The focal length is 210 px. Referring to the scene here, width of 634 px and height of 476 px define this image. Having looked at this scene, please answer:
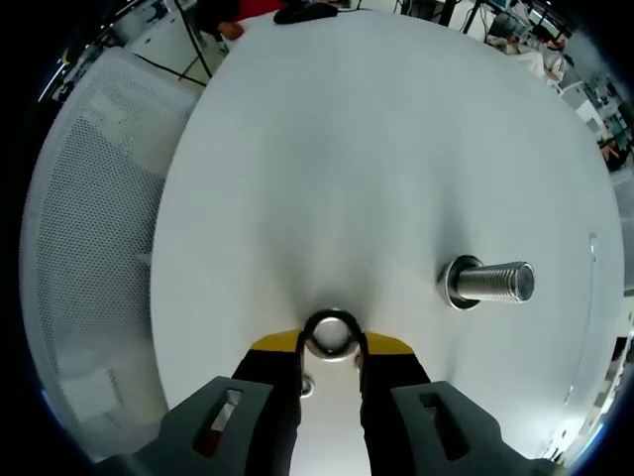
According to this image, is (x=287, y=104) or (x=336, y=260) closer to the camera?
(x=336, y=260)

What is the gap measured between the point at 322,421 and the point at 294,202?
156mm

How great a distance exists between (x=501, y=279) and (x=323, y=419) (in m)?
0.140

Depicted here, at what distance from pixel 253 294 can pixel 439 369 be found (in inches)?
5.43

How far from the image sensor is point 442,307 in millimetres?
119

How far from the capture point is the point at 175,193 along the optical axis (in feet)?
0.475

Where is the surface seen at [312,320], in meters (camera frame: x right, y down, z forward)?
(-0.007, 0.047, 0.120)

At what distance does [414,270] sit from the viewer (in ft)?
0.407

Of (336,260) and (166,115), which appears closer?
(336,260)

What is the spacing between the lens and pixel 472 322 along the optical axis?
115 millimetres

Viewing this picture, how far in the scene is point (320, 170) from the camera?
0.455ft

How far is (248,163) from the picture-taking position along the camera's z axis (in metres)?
0.144

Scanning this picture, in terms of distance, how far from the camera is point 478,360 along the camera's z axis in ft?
0.356

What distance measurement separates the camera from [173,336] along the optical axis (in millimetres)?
124

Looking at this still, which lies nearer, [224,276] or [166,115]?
[224,276]

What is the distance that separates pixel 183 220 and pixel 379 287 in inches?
6.01

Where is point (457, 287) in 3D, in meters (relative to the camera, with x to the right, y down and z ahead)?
(0.076, 0.026, 0.102)
